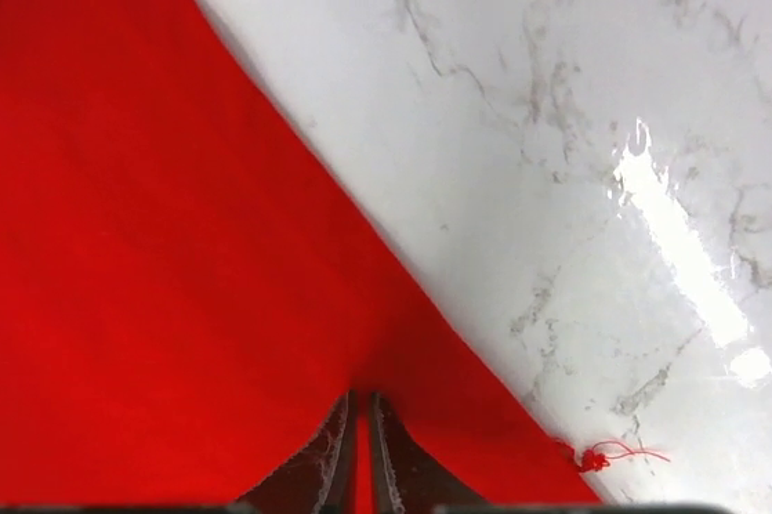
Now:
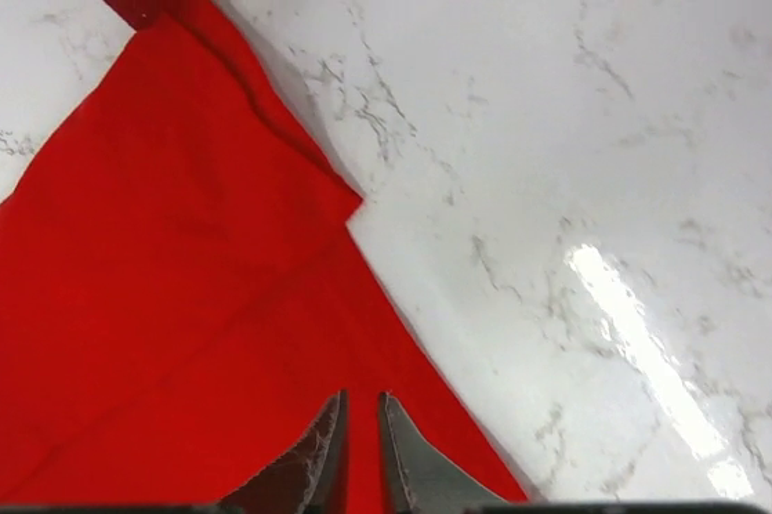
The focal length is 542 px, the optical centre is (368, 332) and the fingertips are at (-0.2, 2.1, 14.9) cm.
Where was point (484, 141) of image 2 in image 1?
out of view
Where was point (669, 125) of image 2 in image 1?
out of view
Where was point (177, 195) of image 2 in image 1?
out of view
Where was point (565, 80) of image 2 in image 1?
out of view
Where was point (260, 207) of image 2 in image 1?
out of view
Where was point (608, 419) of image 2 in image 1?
[626, 303]
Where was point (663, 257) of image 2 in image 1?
out of view
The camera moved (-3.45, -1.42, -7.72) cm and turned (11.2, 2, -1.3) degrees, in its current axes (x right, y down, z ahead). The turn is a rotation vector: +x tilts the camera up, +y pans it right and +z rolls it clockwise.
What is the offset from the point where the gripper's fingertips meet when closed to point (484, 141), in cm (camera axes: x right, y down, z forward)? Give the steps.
Match in image 1: out of view, so can't triangulate
Estimated depth ≈ 19.1 cm
Right of the camera = (x - centre x) · depth / focal length = (484 - 368) · 19.1 / 542 = 4.1 cm
Down from the camera = (y - centre y) · depth / focal length = (141 - 332) · 19.1 / 542 = -6.7 cm
Offset = (right, down, depth) - fingertips = (4.1, -6.7, 19.1) - (-0.2, 2.1, 14.9) = (4.3, -8.8, 4.2) cm
Between the fingers? no
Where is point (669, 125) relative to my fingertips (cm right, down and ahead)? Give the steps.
Match in image 1: out of view, so can't triangulate
Estimated depth ≈ 17.5 cm
Right of the camera = (x - centre x) · depth / focal length = (669 - 368) · 17.5 / 542 = 9.7 cm
Down from the camera = (y - centre y) · depth / focal length = (125 - 332) · 17.5 / 542 = -6.7 cm
Offset = (right, down, depth) - fingertips = (9.7, -6.7, 17.5) - (-0.2, 2.1, 14.9) = (9.9, -8.8, 2.6) cm
Between the fingers? no
